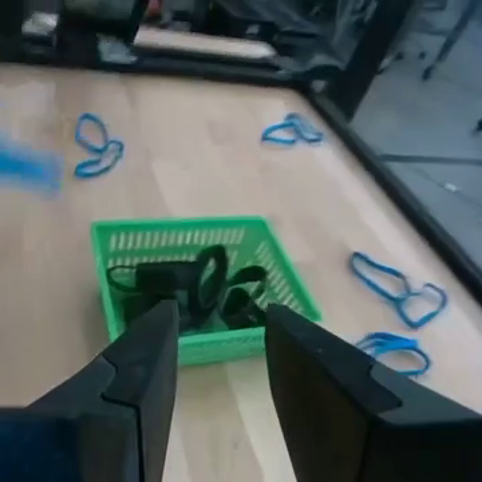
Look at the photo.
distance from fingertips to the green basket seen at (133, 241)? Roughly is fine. About 24 centimeters.
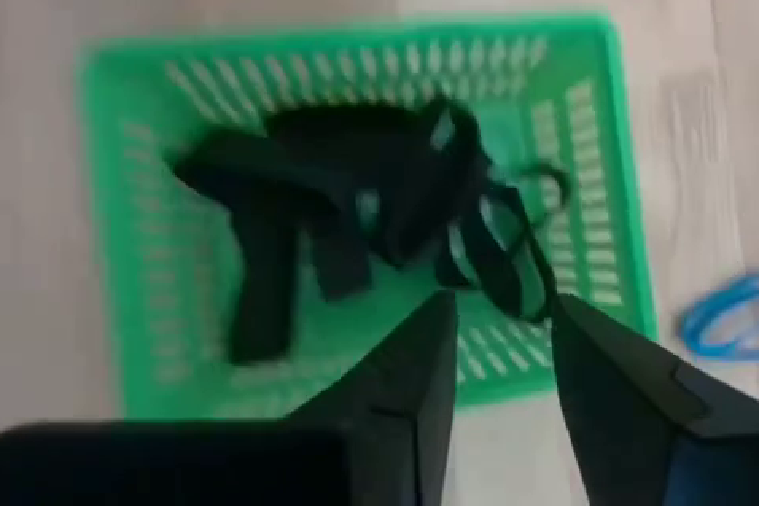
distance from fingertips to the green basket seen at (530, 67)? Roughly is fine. About 10 centimeters.
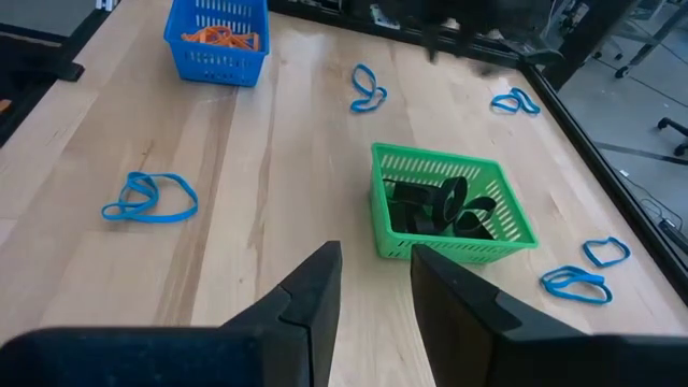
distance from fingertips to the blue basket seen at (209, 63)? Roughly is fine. About 38 centimeters.
